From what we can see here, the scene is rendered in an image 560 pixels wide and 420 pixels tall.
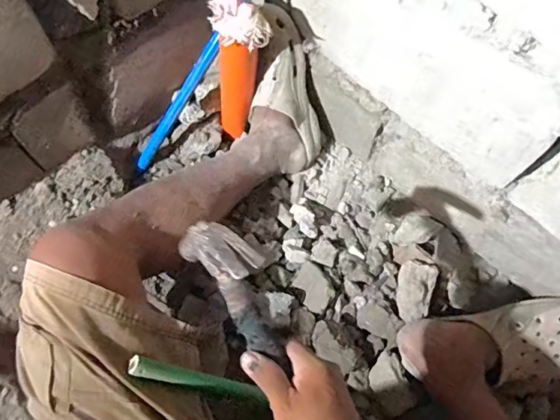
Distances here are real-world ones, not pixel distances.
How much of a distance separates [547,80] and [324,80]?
0.35 m

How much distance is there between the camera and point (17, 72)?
0.56m

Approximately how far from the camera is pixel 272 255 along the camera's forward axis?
77.0cm

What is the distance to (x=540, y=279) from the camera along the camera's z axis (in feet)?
2.31

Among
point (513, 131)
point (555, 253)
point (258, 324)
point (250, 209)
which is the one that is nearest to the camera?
point (258, 324)

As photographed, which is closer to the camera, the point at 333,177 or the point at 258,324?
the point at 258,324

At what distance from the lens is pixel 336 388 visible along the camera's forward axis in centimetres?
41.2

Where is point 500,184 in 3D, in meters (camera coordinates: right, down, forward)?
(0.295, -0.032, 0.640)

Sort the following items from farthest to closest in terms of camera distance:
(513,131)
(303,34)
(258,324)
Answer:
(303,34) > (513,131) > (258,324)

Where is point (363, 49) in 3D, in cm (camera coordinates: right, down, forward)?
(11.5, -22.0, 65.9)

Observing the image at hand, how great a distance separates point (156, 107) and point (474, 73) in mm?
520

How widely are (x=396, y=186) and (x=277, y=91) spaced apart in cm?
27.0

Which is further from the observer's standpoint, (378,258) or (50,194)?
(378,258)

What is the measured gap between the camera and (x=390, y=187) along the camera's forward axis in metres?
0.83

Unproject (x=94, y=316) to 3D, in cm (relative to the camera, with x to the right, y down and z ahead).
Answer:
(-20.9, 12.0, 50.2)

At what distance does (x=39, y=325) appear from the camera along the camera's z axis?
1.617 ft

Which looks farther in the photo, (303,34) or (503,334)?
(303,34)

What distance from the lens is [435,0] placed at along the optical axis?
20.80 inches

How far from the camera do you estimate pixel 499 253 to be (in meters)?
0.74

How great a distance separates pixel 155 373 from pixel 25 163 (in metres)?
0.38

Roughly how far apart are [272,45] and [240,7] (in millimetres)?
128

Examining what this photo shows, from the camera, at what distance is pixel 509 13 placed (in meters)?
0.47

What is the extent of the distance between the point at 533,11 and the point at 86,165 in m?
0.63
